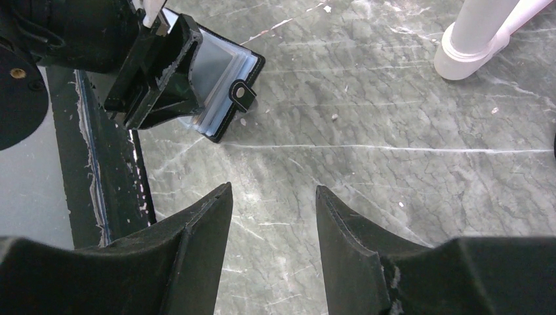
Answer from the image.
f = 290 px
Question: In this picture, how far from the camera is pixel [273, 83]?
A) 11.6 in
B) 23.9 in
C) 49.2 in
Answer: A

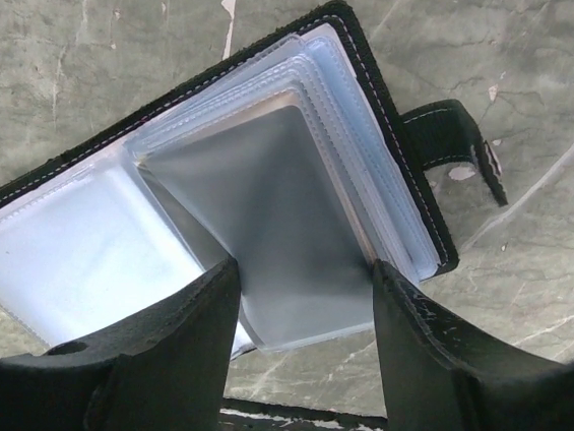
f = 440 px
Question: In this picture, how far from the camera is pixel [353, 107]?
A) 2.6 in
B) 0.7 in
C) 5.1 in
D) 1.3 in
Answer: C

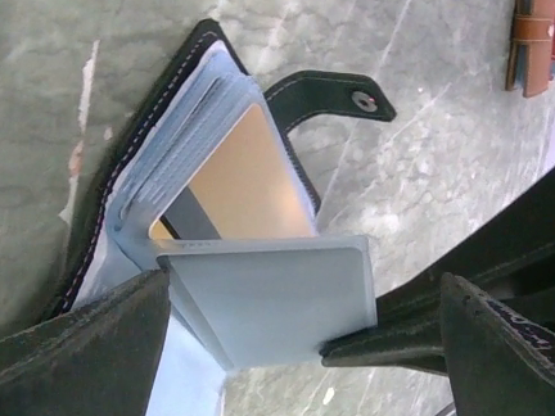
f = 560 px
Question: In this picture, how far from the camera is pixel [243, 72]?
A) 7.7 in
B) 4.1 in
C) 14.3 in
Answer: A

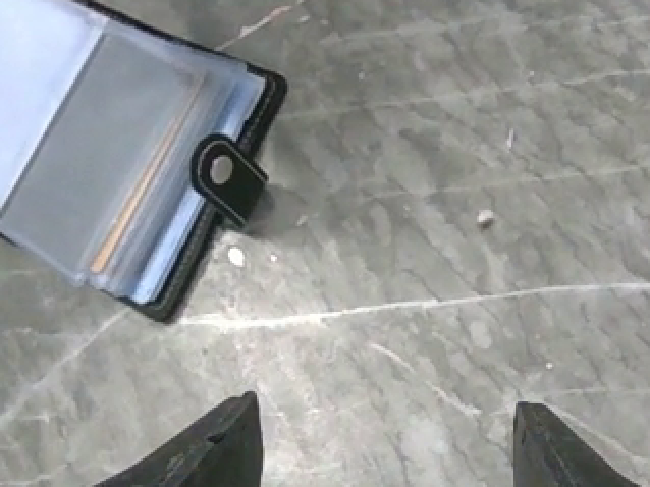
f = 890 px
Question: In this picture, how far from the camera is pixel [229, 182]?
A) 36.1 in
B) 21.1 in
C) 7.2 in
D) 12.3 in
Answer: D

